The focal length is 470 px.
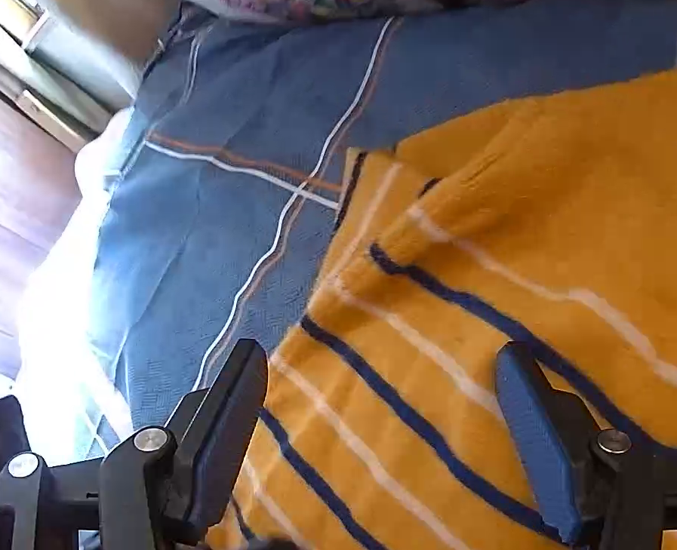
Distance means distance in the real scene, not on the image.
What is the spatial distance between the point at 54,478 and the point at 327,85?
0.273m

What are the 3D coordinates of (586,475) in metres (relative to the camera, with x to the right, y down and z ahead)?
(0.042, 0.036, 0.067)

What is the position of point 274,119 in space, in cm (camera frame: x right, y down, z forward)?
(-4.5, -10.5, 30.4)

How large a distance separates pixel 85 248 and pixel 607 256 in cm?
45.7

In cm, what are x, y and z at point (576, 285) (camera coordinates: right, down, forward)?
(8.0, 0.5, 14.1)

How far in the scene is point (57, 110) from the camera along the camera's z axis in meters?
1.178

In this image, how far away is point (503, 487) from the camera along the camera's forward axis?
0.415 feet

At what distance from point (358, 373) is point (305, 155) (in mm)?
155

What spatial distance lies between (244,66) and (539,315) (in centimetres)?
30.0

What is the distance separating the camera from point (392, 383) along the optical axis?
16.4cm

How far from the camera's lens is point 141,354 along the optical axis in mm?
313

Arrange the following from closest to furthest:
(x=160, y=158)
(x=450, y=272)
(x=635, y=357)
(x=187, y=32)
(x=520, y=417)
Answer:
(x=520, y=417)
(x=635, y=357)
(x=450, y=272)
(x=160, y=158)
(x=187, y=32)

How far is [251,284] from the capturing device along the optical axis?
0.271 metres

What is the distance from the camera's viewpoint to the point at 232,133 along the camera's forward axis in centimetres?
32.6

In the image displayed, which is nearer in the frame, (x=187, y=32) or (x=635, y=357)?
(x=635, y=357)

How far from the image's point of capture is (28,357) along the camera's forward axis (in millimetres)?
438

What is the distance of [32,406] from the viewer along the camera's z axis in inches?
15.71

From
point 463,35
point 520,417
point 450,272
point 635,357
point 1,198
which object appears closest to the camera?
point 520,417

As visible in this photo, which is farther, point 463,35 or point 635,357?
point 463,35

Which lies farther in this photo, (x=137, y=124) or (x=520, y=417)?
(x=137, y=124)

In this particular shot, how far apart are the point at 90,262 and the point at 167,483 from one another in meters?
0.399

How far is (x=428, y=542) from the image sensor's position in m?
0.133

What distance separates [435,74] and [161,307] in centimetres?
23.9
